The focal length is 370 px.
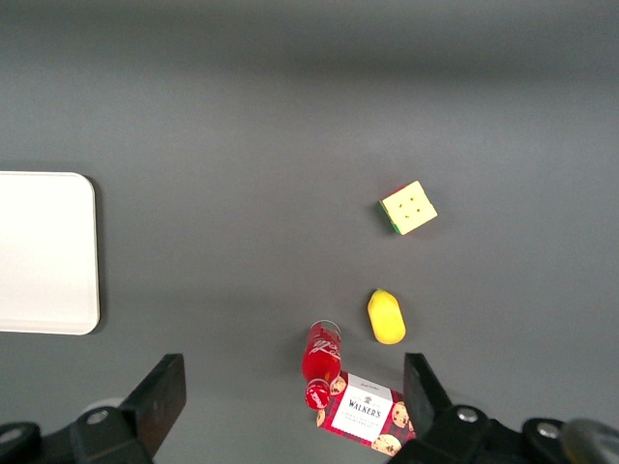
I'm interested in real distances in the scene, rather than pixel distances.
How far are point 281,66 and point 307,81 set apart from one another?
1.76 inches

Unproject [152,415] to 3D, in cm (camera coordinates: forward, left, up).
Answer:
(11.4, 5.0, -5.7)

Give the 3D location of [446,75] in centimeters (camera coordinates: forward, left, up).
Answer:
(55.1, -19.7, 23.3)

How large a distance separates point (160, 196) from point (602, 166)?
0.678 m

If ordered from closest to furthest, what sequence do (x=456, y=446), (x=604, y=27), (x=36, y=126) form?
(x=456, y=446), (x=604, y=27), (x=36, y=126)

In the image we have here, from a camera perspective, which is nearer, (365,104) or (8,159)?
(365,104)

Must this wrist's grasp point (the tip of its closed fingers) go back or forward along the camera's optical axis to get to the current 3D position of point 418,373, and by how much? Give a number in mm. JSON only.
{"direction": "back", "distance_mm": 36}

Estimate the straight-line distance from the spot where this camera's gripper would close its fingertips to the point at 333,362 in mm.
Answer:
338

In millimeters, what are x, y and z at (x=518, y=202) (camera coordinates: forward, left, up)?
(563, -311, 46)

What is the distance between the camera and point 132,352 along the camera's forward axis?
24.40 inches

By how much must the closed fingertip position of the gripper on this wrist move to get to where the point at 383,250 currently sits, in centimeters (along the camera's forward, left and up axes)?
(42.6, -11.8, 2.5)

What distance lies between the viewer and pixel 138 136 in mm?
583

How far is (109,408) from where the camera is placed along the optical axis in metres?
0.107

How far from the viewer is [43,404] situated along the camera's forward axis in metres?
0.638

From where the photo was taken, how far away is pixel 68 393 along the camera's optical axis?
0.634 m

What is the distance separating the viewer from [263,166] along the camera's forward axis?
577 millimetres

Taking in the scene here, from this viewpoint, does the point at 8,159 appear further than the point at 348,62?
Yes

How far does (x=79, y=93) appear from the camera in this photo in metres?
0.581

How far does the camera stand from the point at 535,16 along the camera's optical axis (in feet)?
1.761

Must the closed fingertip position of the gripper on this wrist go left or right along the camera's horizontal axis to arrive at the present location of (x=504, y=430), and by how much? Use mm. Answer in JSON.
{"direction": "right", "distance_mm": 59}

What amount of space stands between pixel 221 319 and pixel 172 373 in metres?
0.494

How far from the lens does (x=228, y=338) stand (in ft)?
1.995

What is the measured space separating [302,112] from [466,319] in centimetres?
41.1

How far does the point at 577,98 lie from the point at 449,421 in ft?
2.052

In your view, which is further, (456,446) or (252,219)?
(252,219)

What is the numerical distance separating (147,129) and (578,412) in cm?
82.0

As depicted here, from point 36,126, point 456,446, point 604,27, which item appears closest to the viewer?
point 456,446
